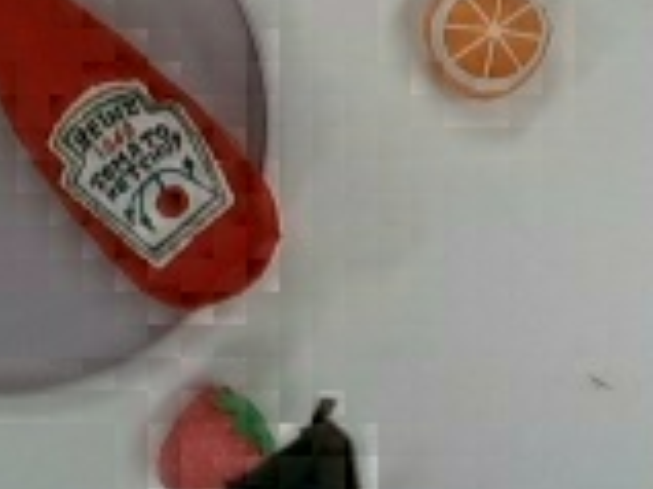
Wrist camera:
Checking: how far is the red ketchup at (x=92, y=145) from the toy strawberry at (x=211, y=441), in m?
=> 0.138 m
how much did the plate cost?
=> can't tell from the photo
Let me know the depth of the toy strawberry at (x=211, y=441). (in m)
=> 0.540 m
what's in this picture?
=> a red heinz tomato ketchup bottle lies partly over a greyish plate on a pale surface, with a toy-looking orange slice and strawberry nearby and a dark gripper tip at the bottom.
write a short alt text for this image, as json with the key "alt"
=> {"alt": "ketchup bottle on a greyish plate, with an orange slice and a strawberry on a pale surface"}
